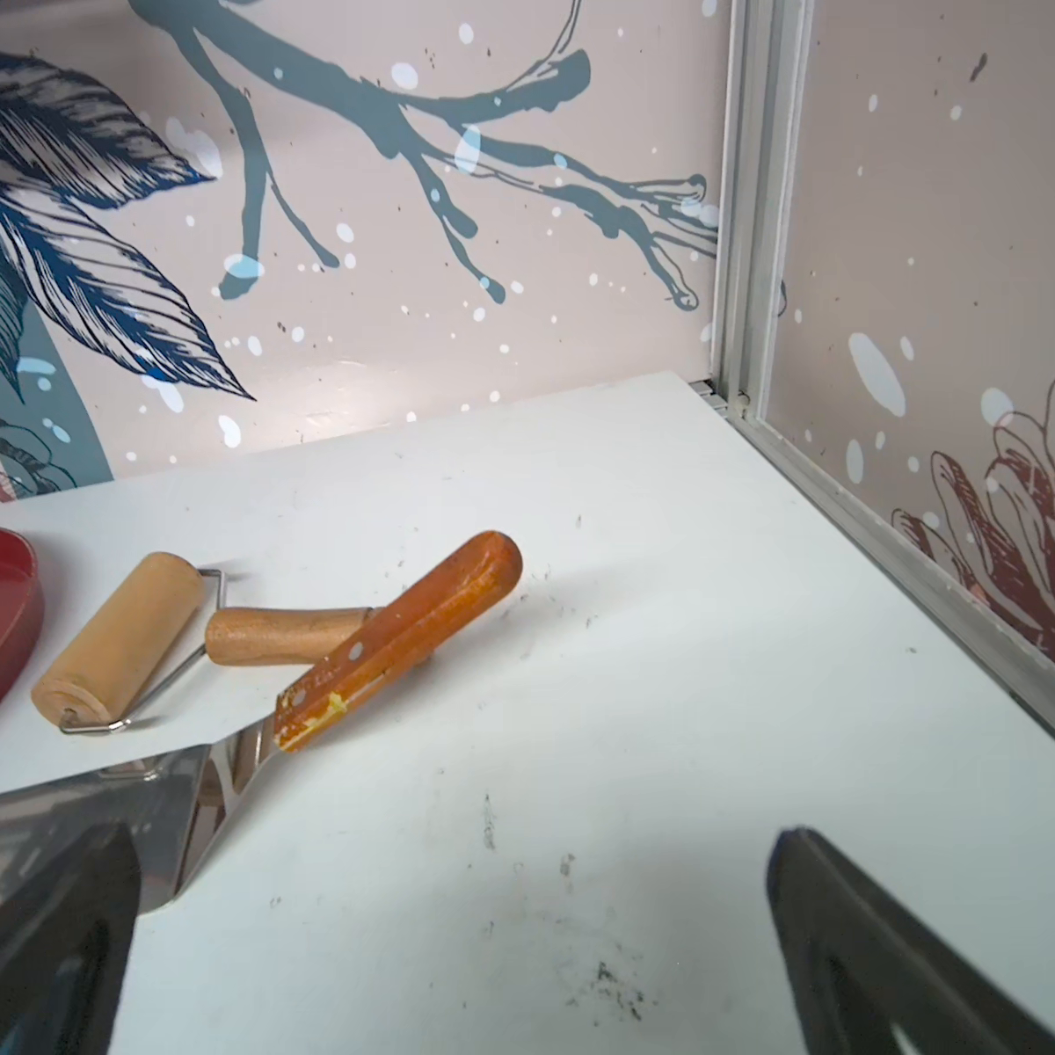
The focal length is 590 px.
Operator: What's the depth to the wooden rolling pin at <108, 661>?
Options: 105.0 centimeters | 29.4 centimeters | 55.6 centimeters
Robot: 29.4 centimeters
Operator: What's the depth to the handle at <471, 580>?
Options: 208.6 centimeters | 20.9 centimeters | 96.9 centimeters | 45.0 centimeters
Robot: 20.9 centimeters
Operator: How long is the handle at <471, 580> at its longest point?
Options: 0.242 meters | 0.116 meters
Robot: 0.116 meters
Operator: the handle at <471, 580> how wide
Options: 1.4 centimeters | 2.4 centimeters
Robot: 2.4 centimeters
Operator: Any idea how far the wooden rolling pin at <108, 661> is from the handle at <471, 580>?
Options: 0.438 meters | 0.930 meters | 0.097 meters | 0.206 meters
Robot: 0.206 meters
